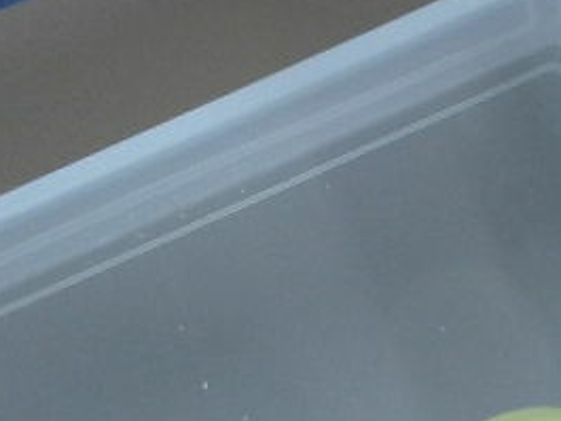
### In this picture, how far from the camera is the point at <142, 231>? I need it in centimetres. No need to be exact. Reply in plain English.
Somewhere near 28 centimetres.

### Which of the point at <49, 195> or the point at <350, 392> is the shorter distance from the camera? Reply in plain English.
Closer: the point at <49, 195>

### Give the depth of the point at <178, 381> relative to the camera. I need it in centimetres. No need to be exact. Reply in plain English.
28 centimetres from the camera.

